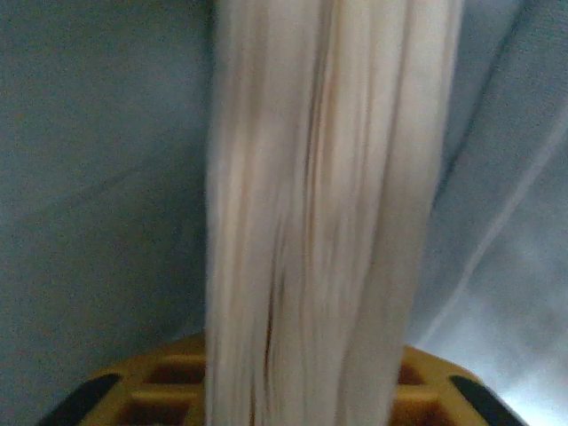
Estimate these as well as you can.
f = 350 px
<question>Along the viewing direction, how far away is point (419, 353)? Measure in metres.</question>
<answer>It's about 0.072 m away.</answer>
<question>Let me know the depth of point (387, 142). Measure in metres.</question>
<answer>Depth: 0.060 m.</answer>
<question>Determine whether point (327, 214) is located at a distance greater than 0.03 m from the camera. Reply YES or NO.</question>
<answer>YES</answer>
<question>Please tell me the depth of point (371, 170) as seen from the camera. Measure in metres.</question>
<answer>That's 0.060 m.</answer>
